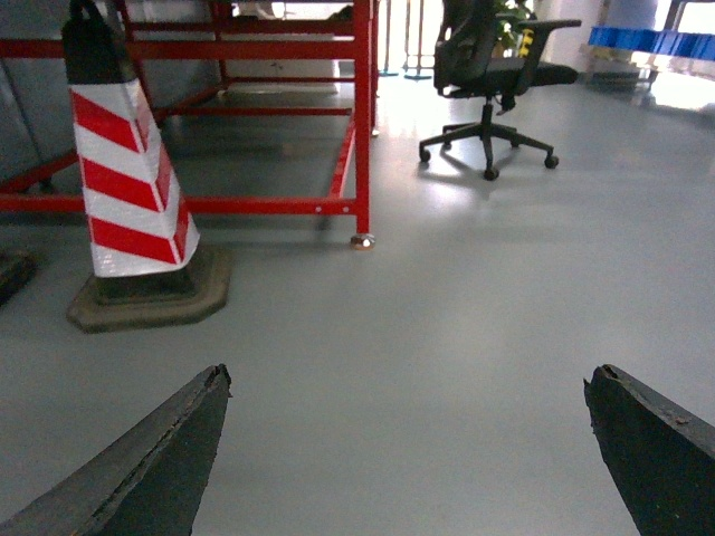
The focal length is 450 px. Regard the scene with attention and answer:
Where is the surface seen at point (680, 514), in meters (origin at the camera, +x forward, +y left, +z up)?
(0.075, -0.053, -0.040)

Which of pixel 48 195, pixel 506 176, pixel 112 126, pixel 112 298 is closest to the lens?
pixel 112 126

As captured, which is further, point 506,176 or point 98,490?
point 506,176

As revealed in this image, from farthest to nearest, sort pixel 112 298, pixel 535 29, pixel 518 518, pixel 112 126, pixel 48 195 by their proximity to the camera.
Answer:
pixel 535 29 > pixel 48 195 > pixel 112 298 > pixel 112 126 > pixel 518 518

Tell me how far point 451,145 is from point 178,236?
5.624ft

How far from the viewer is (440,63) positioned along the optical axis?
192.6 centimetres

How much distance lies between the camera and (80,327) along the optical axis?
103.0 centimetres

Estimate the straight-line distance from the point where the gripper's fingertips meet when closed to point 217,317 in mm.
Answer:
1050

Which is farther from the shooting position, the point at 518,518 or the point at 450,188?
the point at 450,188

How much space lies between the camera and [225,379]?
11.1 cm

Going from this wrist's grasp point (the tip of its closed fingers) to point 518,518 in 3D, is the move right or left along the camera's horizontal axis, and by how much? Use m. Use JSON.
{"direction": "right", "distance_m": 0.222}

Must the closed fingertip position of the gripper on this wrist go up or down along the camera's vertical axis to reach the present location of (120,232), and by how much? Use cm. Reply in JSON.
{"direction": "up", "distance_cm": 12.8}

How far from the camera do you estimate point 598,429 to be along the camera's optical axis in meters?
0.097

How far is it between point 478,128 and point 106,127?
5.353ft

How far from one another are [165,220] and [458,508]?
846mm

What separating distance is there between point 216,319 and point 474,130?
1567mm

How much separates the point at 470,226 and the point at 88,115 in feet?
3.686

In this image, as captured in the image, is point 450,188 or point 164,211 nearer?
point 164,211

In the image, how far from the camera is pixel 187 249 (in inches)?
43.75

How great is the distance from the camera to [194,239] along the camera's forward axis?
117.4 cm

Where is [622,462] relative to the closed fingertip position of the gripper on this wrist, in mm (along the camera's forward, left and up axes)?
(-13, -42, -14)

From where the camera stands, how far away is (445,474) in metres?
0.735

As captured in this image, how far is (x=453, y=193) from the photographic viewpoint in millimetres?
1784

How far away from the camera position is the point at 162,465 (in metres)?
0.075

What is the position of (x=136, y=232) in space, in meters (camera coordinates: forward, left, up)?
(1.020, 0.522, 0.105)

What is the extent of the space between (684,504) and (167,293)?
114.9 centimetres

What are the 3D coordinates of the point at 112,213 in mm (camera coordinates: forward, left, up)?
(996, 565, 146)
